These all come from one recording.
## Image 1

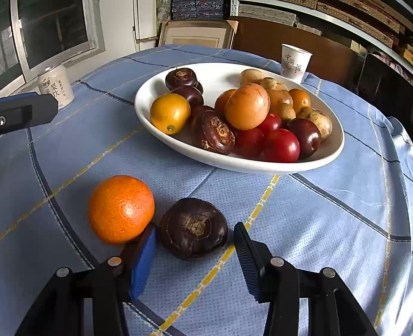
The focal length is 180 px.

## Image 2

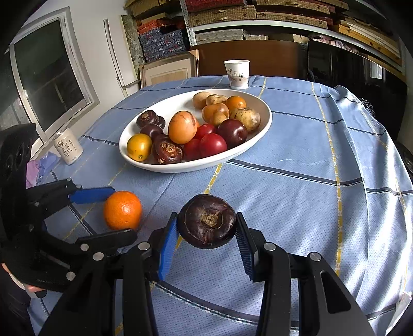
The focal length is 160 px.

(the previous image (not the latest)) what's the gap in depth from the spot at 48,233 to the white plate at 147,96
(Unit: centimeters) 9.6
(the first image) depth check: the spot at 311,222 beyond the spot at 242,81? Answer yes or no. no
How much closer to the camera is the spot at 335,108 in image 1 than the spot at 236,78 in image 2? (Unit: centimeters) 7.8
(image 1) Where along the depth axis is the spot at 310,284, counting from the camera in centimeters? 6.0
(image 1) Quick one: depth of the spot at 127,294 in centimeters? 5.6
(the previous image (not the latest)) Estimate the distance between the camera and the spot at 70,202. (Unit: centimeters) 13.5
